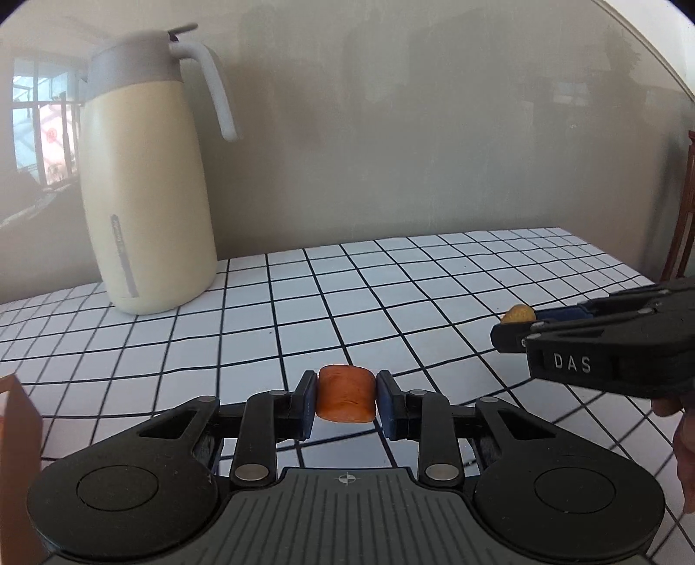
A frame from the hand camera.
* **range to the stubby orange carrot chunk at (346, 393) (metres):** 0.134
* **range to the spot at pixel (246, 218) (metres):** 0.392
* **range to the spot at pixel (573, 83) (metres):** 0.389
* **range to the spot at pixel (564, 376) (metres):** 0.114
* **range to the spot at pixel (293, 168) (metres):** 0.377
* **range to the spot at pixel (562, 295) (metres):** 0.306
